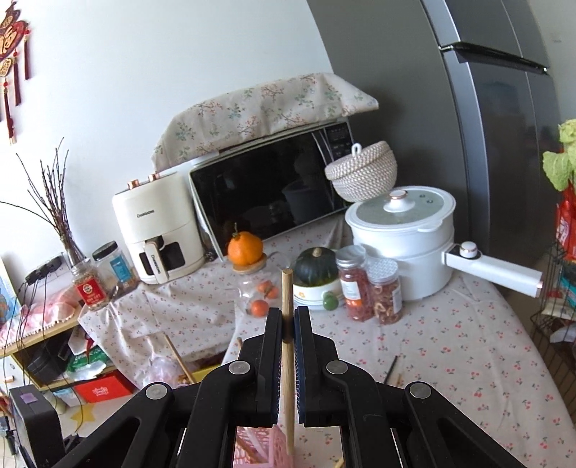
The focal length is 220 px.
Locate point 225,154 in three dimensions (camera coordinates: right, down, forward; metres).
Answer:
(-0.156, -0.215, 0.616)

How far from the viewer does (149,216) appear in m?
0.653

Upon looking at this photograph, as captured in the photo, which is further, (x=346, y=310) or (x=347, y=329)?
(x=346, y=310)

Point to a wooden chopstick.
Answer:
(287, 360)

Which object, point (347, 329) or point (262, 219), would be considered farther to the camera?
point (262, 219)

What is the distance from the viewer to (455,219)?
0.650 m

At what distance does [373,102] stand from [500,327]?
617 millimetres

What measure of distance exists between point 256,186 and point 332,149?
0.755 ft

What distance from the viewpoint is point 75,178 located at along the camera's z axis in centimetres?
74.9

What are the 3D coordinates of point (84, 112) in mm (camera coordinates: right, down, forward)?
(-773, -489, 688)

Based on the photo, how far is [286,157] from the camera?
671 mm

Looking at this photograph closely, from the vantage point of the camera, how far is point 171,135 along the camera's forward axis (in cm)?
53.2

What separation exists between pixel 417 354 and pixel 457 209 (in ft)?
1.497

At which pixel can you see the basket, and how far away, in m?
(259,450), 0.264 m

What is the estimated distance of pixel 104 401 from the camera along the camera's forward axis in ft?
2.524

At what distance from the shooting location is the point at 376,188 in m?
0.560

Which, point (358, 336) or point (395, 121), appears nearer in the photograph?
point (358, 336)

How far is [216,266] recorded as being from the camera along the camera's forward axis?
75.2cm

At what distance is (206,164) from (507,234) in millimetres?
887
